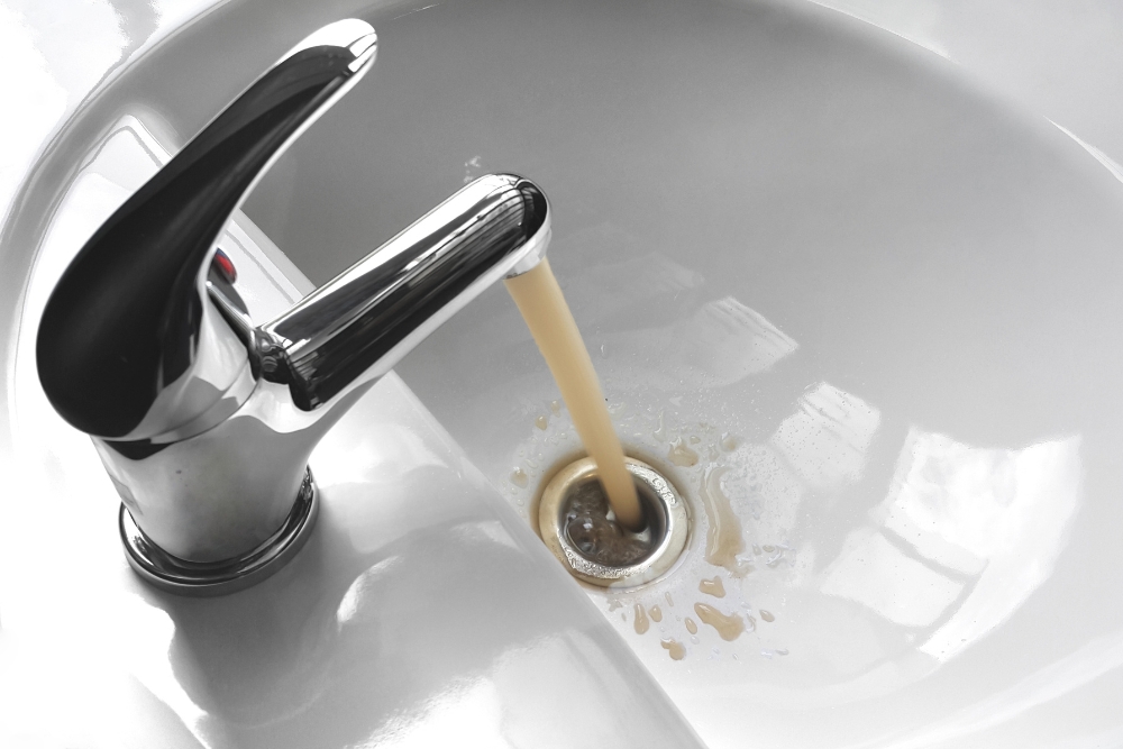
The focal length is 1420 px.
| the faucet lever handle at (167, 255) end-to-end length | 113 millimetres |
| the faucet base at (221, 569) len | 50 millimetres |
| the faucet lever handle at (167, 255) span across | 44 millimetres |
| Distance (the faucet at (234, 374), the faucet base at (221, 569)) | 71 millimetres |
